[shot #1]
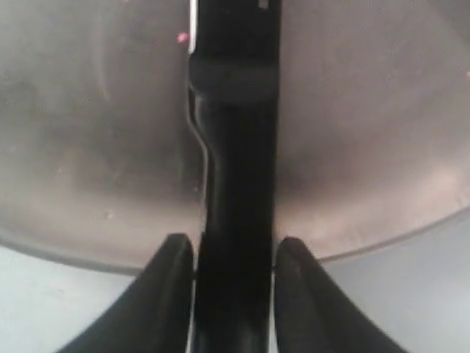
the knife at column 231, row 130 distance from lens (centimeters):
11.5
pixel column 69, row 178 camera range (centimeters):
13.0
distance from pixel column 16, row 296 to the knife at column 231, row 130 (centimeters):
9.2
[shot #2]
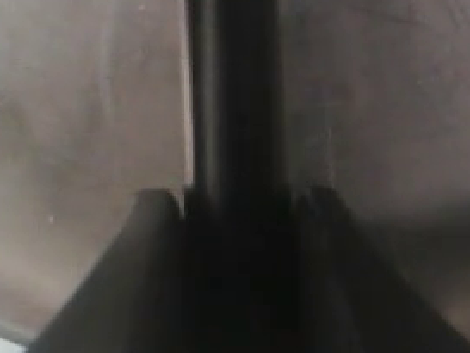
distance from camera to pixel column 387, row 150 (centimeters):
14.1
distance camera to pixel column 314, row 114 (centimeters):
14.0
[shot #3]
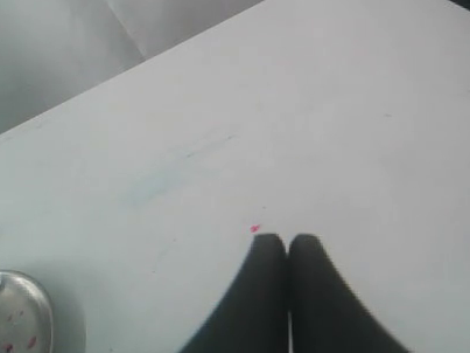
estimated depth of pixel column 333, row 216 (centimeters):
38.9
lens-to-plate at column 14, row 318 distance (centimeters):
43.5
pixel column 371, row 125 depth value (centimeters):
44.3
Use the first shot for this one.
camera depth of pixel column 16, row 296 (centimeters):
15.6
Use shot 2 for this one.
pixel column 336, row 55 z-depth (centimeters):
13.7
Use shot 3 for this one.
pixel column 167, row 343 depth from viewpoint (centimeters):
36.7
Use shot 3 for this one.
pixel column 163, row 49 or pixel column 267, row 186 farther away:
pixel column 163, row 49
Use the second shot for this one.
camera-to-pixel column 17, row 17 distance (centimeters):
14.5
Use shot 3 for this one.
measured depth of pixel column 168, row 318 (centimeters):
38.3
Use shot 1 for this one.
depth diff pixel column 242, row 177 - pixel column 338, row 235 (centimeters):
-2.1
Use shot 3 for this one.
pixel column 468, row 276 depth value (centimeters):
31.1
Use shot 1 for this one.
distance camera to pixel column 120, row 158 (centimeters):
12.9
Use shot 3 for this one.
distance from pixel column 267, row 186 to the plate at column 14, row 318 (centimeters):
20.3
